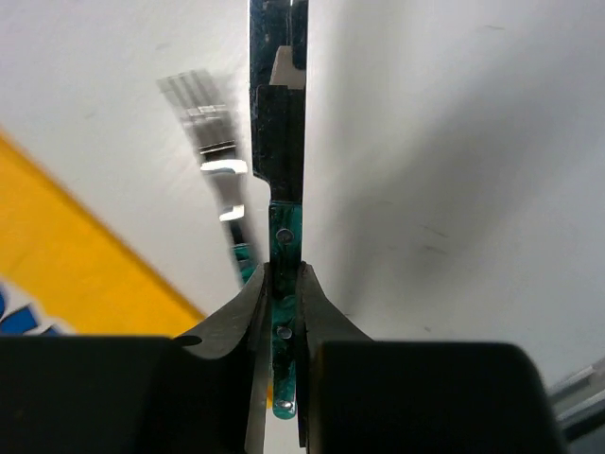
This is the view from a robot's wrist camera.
Operator: Determine whether point (569, 386) or the green-handled knife at pixel (281, 142) is closer to the camera.
Robot: the green-handled knife at pixel (281, 142)
Operator: Along the viewing direction, how far away is point (385, 124), in cm?
Robot: 20 cm
Operator: Which is the more distant of point (546, 170) and point (75, 256)?
Robot: point (75, 256)
